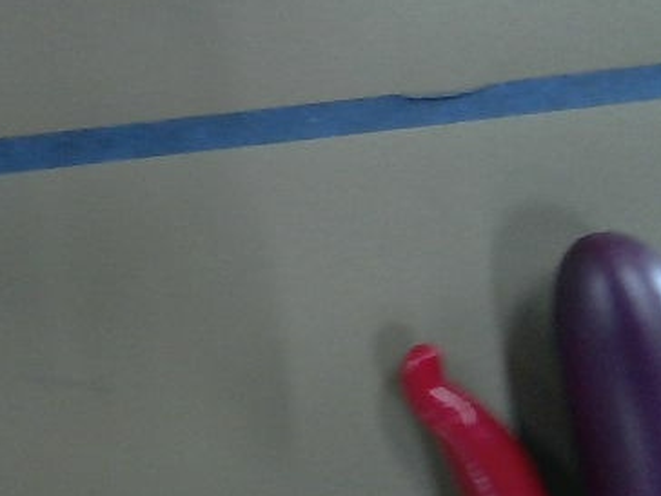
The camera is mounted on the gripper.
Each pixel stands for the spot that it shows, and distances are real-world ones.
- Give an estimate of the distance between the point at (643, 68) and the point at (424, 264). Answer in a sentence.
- The 3D distance between the point at (643, 68) and the point at (424, 264) comes to 8.6 centimetres.
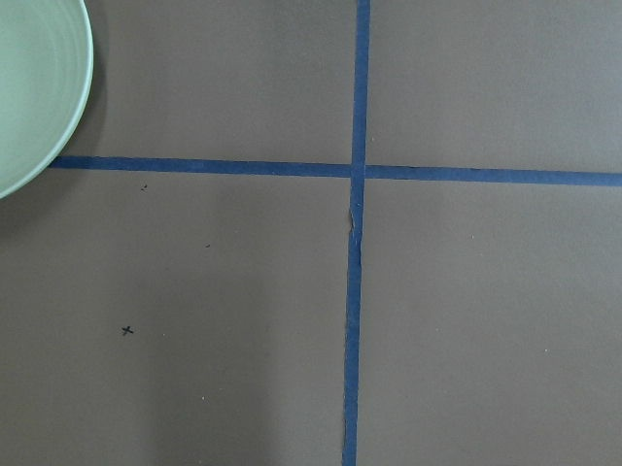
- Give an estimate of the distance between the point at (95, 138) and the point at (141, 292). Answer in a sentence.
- The 3D distance between the point at (95, 138) and the point at (141, 292) comes to 12.3 centimetres.
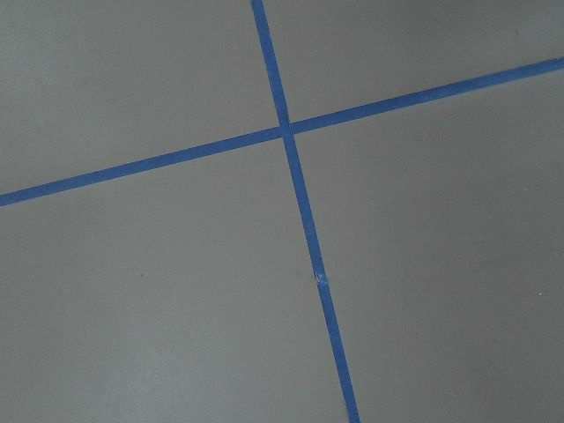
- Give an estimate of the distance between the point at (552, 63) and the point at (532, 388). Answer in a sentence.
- The 3D distance between the point at (552, 63) and the point at (532, 388) comes to 28.5 centimetres.
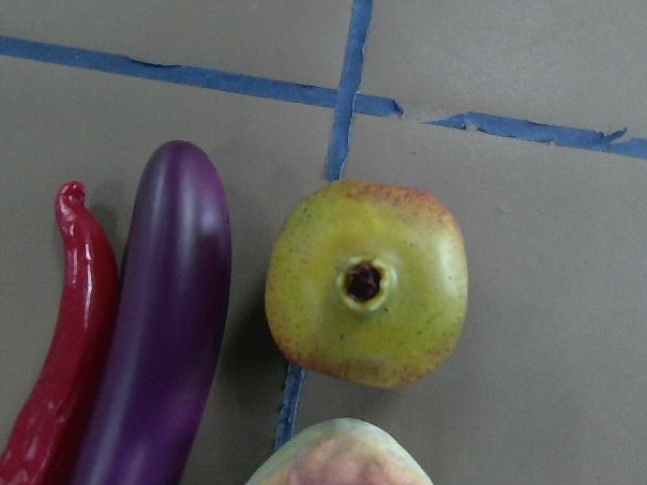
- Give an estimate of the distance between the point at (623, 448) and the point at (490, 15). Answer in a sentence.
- The 3D distance between the point at (623, 448) and the point at (490, 15) comes to 21.5 centimetres.
